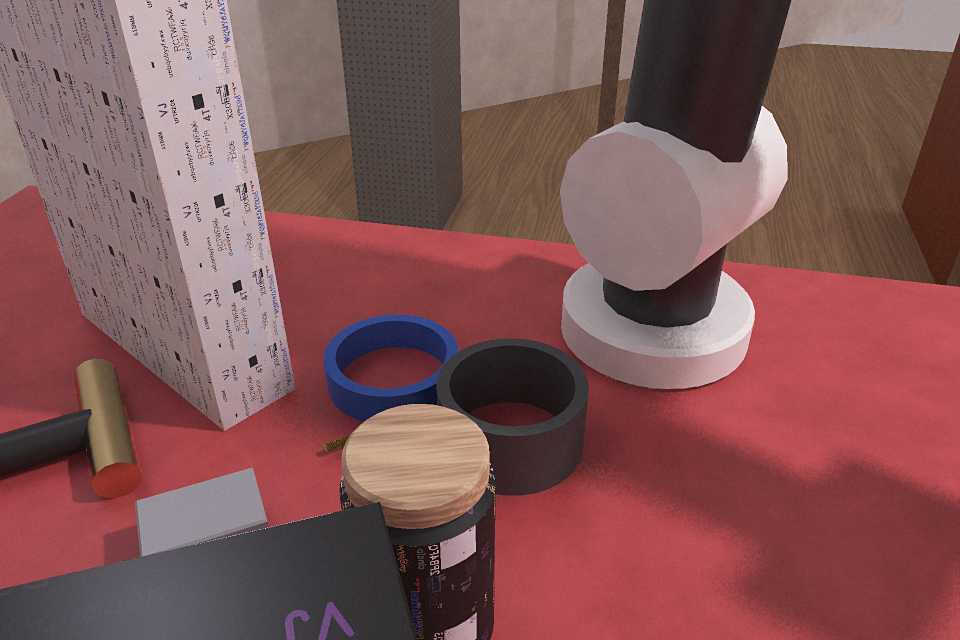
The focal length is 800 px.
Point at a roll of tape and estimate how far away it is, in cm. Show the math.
Pixel: (529, 384)
Edge pixels: (480, 343), (568, 475)
Span in the image = √((568 - 480)² + (475 - 343)²) = 159 px
True span ≈ 10.0 cm
Depth = focal length × true span / span in the image = 800 × 10.0 / 159 = 50.3 cm
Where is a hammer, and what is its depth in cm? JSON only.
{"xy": [83, 433], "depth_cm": 48.8}
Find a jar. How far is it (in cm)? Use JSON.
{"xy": [431, 512], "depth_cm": 30.8}
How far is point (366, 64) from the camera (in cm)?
231.4
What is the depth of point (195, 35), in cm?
39.8
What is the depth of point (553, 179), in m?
2.960
